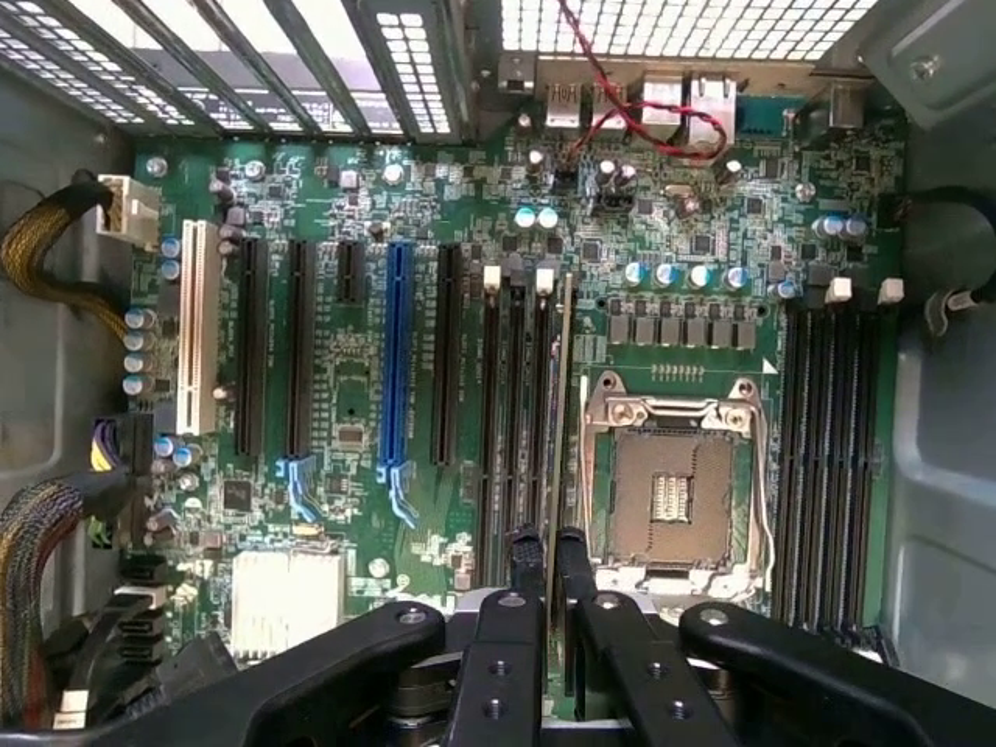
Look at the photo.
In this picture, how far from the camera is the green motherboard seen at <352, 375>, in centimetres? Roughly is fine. 26 centimetres
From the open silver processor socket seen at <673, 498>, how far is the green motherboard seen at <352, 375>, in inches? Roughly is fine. 6 inches
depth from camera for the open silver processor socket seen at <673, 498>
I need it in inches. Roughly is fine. 10 inches
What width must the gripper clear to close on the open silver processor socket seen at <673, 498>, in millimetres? 77 millimetres
